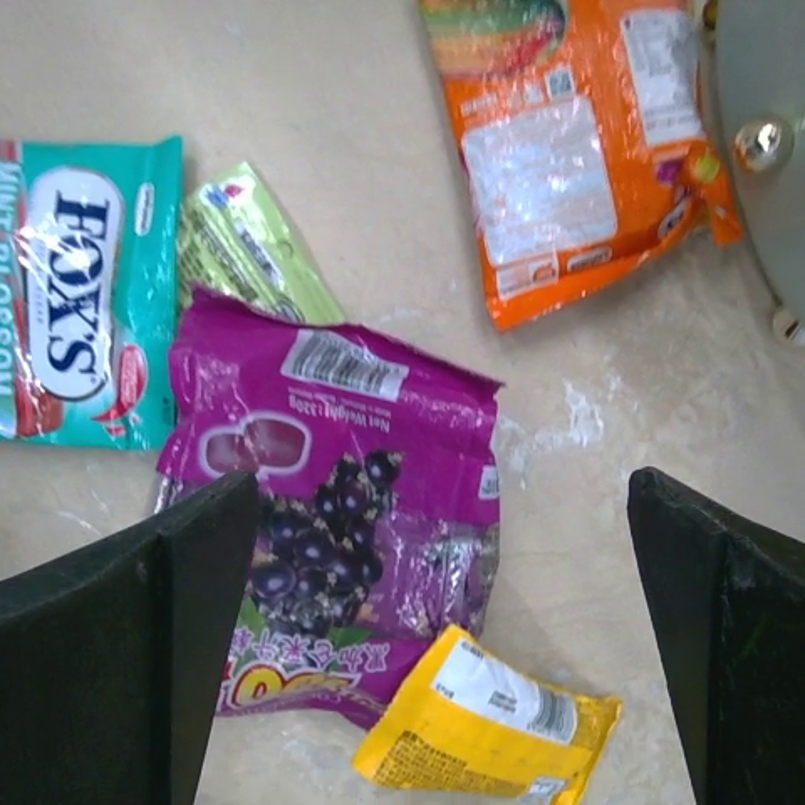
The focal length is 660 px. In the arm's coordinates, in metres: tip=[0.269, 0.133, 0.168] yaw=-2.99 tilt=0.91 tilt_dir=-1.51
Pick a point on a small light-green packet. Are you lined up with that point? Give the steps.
Small light-green packet: at (240, 247)
Where the gripper would land if lowered straight down: (414, 455)
Error right in the image ≈ -0.074 m
Error up in the image ≈ 0.090 m
Image right, in the arm's axes = (cos(yaw), sin(yaw)) = (cos(-2.99), sin(-2.99)) = (-0.989, -0.151)
Image up, in the arm's axes = (-sin(yaw), cos(yaw)) = (0.151, -0.989)
Move = error right · image right + error up · image up = -0.074 · (-0.989, -0.151) + 0.090 · (0.151, -0.989) = (0.087, -0.078) m
Goal = tip + move = (0.269, 0.133) + (0.087, -0.078) = (0.356, 0.055) m
Length of the move = √(0.087² + (-0.078)²) = 0.117 m
Lined up (within 0.02 m)? 0.117 ≥ 0.02, so no
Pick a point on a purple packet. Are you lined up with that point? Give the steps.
Purple packet: at (363, 435)
Where the gripper would land if lowered straight down: (414, 455)
Error right in the image ≈ -0.020 m
Error up in the image ≈ 0.008 m
Image right, in the arm's axes = (cos(yaw), sin(yaw)) = (cos(-2.99), sin(-2.99)) = (-0.989, -0.151)
Image up, in the arm's axes = (-sin(yaw), cos(yaw)) = (0.151, -0.989)
Move = error right · image right + error up · image up = -0.020 · (-0.989, -0.151) + 0.008 · (0.151, -0.989) = (0.021, -0.005) m
Goal = tip + move = (0.269, 0.133) + (0.021, -0.005) = (0.290, 0.128) m
Length of the move = √(0.021² + (-0.005)²) = 0.022 m
Lined up (within 0.02 m)? 0.022 ≥ 0.02, so no
